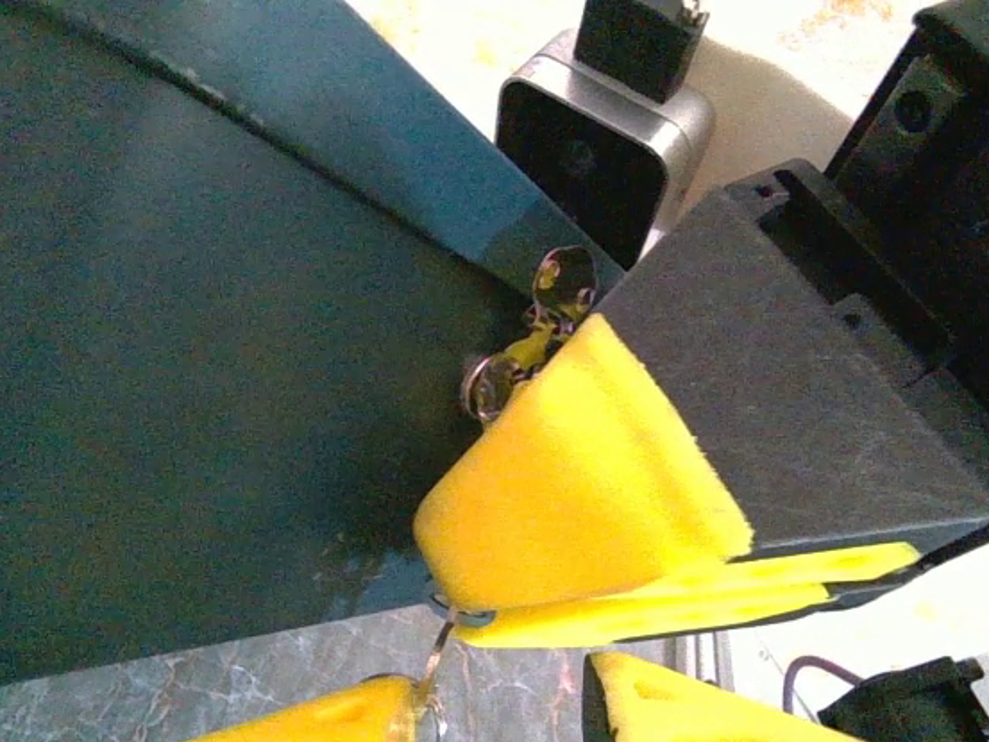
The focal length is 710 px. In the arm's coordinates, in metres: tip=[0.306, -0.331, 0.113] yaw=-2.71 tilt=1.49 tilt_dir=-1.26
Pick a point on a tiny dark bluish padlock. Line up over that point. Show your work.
Tiny dark bluish padlock: at (462, 615)
Going straight down, the gripper lands at: (497, 691)
Error right in the picture ≈ -0.005 m
Error up in the picture ≈ 0.010 m
Picture right, in the arm's axes = (cos(yaw), sin(yaw)) = (cos(-2.71), sin(-2.71)) = (-0.908, -0.418)
Picture up, in the arm's axes = (-sin(yaw), cos(yaw)) = (0.418, -0.908)
Move = error right × picture right + error up × picture up = -0.005 × (-0.908, -0.418) + 0.010 × (0.418, -0.908) = (0.009, -0.007) m
Goal = tip + move = (0.306, -0.331) + (0.009, -0.007) = (0.315, -0.338) m
Distance to move = √(0.009² + (-0.007)²) = 0.011 m
Already lined up (within 0.02 m)? 0.011 < 0.02, so yes
